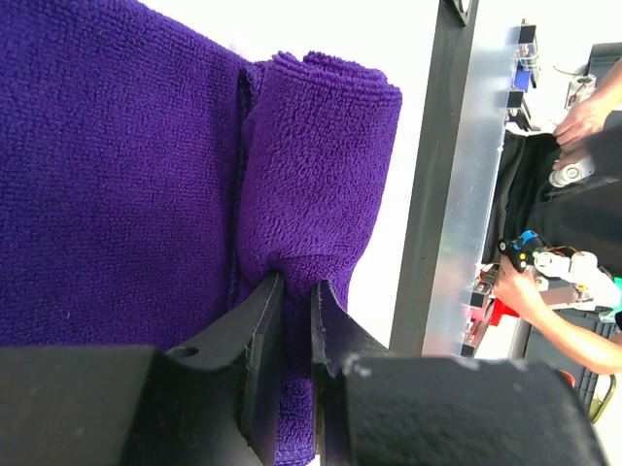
**Question:** Is the purple towel near 154,149 positioned less than 11 centimetres from the arm's fingertips?
(1) Yes (2) No
**Answer:** 1

